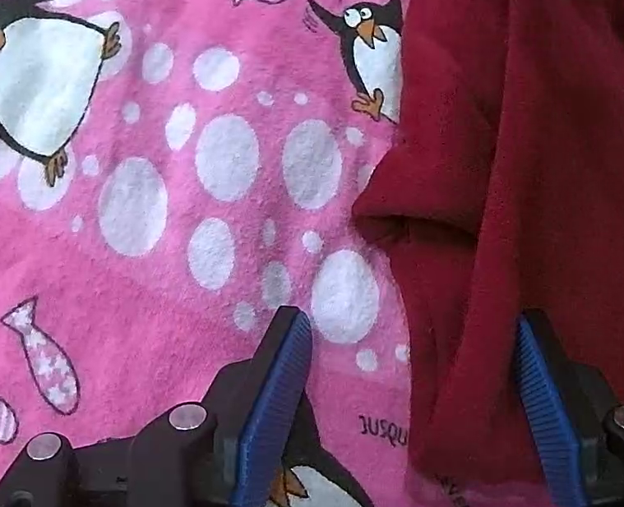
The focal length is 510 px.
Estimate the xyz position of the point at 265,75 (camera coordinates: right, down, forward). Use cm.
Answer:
(-1.4, -5.0, 13.8)

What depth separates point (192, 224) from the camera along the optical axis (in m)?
0.120

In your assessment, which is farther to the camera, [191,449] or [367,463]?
[367,463]

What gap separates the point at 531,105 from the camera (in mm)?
124

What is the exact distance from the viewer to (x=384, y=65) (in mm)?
156

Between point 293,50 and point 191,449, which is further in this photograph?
point 293,50

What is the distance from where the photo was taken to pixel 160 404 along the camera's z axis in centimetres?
10.4

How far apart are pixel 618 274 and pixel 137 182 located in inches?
5.24

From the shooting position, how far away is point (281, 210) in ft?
0.423

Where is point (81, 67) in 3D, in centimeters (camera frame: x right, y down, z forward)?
(-6.4, -4.7, 12.0)

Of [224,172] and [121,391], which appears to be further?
[224,172]

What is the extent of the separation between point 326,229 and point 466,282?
0.039 meters

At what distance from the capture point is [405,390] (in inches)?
4.88

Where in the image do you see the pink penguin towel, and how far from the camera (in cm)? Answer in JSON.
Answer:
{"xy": [85, 133], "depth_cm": 11.7}

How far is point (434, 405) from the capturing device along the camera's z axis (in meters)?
0.118

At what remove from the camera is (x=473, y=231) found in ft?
0.416

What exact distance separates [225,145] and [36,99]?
0.054 meters

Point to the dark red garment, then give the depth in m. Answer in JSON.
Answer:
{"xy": [619, 149], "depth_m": 0.132}

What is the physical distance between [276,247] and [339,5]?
88 mm
